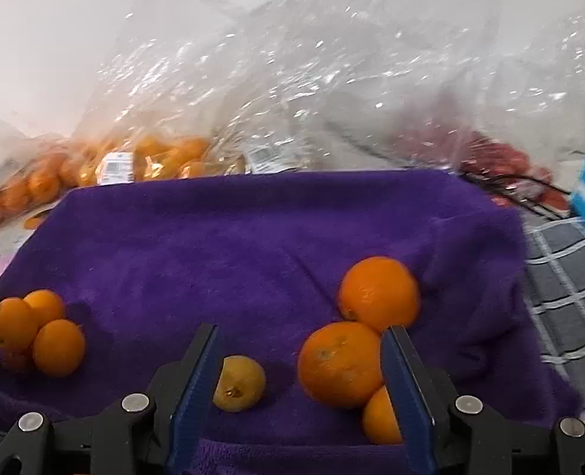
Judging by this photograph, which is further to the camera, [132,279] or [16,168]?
[16,168]

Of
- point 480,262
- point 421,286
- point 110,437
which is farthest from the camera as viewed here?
point 421,286

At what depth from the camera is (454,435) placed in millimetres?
67

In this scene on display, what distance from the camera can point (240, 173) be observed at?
0.304 m

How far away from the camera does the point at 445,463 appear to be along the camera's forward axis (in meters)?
0.060

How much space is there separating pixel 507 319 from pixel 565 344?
0.071 m

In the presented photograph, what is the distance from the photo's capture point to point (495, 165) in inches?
11.25

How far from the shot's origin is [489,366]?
160 mm

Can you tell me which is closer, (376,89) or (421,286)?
(421,286)

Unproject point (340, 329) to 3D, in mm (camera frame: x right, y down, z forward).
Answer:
(21, 42, 162)

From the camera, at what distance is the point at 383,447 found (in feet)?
0.379

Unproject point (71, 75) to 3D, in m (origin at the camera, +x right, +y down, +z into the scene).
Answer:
(-0.279, -0.202, 0.369)

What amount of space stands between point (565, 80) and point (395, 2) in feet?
0.815

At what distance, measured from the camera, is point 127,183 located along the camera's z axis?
0.950 feet

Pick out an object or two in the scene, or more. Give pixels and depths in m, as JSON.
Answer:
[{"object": "purple towel", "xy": [271, 246], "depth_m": 0.256}, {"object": "yellowish fruit", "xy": [238, 382], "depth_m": 0.154}]

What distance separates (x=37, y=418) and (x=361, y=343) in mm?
128

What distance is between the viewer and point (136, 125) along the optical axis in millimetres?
336

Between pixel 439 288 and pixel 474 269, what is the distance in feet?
0.086
